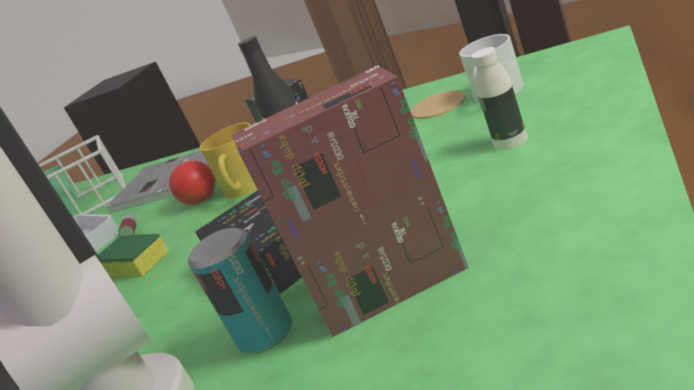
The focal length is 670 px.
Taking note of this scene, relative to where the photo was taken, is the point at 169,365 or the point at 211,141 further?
the point at 211,141

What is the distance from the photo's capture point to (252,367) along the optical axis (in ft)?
2.245

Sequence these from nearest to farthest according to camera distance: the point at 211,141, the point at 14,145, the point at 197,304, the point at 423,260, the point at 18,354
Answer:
the point at 18,354 → the point at 423,260 → the point at 14,145 → the point at 197,304 → the point at 211,141

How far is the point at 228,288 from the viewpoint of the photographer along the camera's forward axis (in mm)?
661

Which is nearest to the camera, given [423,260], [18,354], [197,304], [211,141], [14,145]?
[18,354]

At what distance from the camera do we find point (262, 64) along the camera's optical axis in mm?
997

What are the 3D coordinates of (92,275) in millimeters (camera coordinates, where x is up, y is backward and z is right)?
(-73, -608, -231)

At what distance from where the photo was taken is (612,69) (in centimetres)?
97.9

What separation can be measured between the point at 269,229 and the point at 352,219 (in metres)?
0.195

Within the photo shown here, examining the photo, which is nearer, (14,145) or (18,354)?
(18,354)

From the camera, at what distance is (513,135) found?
2.869ft

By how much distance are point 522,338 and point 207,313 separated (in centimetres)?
40.2

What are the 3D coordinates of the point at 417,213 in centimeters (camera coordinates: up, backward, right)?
(-1.8, -65.1, 6.8)

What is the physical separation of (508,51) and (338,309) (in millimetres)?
544

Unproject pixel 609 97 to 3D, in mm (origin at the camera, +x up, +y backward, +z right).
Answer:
(131, -902, 355)

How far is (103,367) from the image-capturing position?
61.0 centimetres

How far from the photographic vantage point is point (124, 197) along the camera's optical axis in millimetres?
1292

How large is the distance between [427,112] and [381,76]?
49.7cm

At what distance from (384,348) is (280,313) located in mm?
128

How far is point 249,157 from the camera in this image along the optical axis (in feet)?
1.933

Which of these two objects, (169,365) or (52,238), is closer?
(52,238)

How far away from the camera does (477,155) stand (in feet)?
2.970

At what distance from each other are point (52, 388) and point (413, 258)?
13.83 inches
